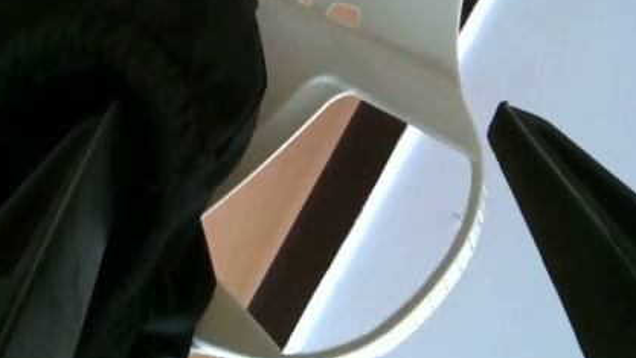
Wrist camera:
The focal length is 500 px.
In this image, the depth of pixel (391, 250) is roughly 625 mm.
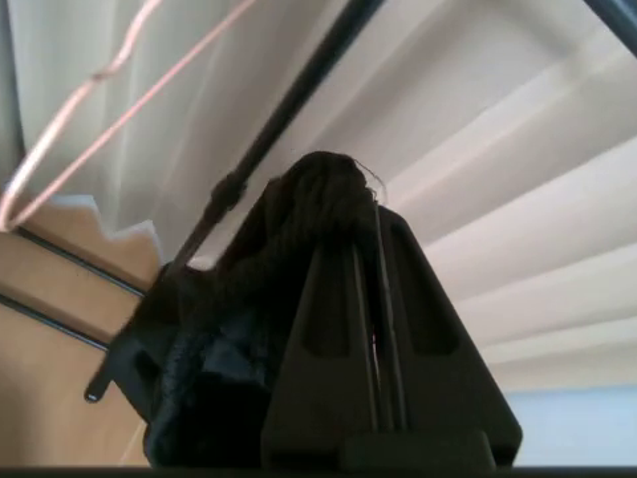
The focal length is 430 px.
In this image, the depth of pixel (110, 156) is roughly 915 mm.
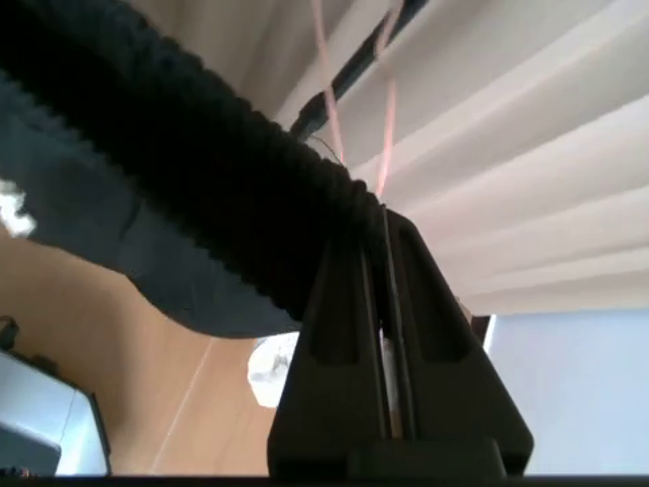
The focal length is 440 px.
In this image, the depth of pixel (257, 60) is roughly 882 mm.
